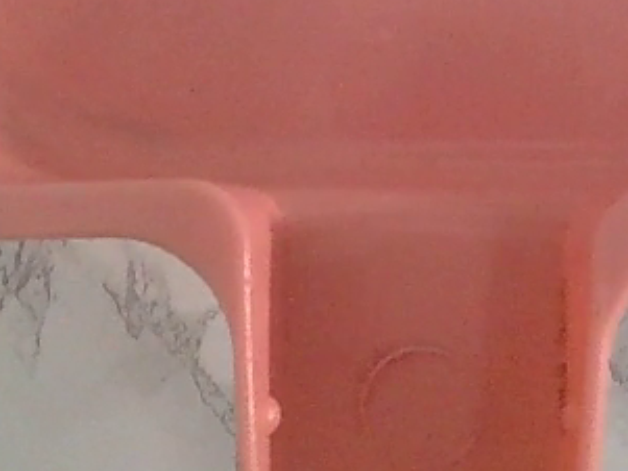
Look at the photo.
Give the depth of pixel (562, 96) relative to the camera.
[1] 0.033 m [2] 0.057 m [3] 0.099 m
3
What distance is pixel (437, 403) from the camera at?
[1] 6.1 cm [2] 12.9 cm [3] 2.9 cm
1
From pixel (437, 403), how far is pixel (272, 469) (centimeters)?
1.4 cm.
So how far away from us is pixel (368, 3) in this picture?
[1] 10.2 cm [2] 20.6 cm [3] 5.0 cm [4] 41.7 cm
1
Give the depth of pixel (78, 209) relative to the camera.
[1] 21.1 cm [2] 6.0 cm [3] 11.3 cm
2
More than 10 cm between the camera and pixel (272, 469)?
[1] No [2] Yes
1
